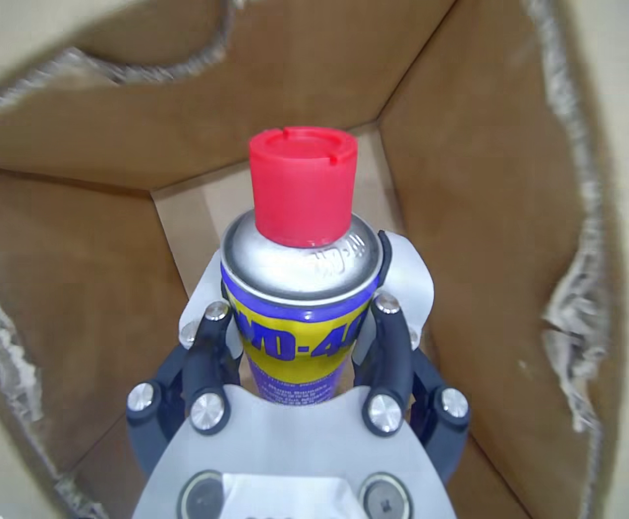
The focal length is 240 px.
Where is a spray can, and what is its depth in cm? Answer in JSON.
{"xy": [300, 262], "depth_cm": 7.4}
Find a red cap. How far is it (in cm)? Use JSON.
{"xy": [302, 168], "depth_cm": 5.8}
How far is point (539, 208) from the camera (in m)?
0.08
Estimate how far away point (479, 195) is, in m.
0.11
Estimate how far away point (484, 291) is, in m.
0.13
